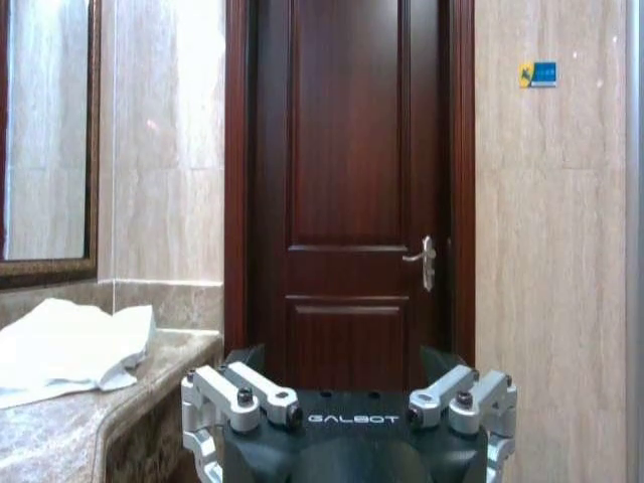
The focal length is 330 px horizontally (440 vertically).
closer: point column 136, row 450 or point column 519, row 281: point column 136, row 450
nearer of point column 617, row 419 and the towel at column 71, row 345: towel at column 71, row 345
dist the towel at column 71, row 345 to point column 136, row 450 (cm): 20.3
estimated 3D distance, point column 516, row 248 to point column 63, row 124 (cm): 156.3
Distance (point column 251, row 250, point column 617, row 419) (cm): 127.3
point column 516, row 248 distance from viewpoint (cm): 107.8
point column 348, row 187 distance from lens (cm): 119.6
